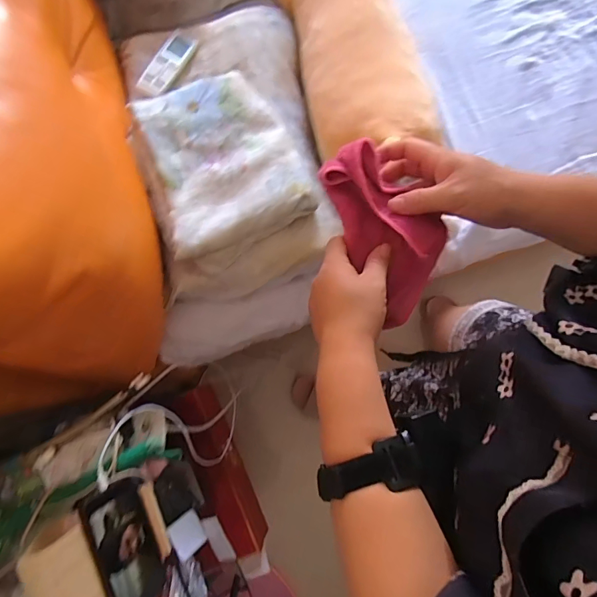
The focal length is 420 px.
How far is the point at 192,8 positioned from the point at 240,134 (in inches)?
16.27

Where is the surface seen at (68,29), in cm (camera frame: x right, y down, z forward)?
(-35.6, -41.5, 62.7)

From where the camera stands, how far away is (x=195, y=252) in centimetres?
67.4

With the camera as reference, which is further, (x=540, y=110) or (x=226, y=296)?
(x=540, y=110)

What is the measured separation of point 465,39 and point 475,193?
0.780 meters

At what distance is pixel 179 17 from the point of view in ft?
2.929

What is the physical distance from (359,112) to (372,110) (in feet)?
0.072

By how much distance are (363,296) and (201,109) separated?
1.764ft

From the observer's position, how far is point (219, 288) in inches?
29.78

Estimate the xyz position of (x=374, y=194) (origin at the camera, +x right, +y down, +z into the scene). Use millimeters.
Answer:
(68, -95, 390)

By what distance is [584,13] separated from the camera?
0.933m

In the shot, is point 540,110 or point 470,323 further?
point 540,110

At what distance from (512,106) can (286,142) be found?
0.508 metres

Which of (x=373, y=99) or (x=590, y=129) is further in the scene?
(x=590, y=129)

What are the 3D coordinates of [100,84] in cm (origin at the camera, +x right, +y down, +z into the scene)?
(-33.7, -36.3, 69.5)

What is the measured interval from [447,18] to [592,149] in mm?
414

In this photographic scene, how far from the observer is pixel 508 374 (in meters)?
0.320

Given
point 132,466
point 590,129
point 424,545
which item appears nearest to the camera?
point 424,545

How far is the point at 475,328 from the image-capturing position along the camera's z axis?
675 millimetres

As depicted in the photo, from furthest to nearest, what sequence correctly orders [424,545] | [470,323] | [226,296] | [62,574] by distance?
[226,296], [470,323], [62,574], [424,545]

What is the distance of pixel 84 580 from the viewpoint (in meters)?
0.466

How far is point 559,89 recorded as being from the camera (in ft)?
2.973

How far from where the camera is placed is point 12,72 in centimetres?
44.3
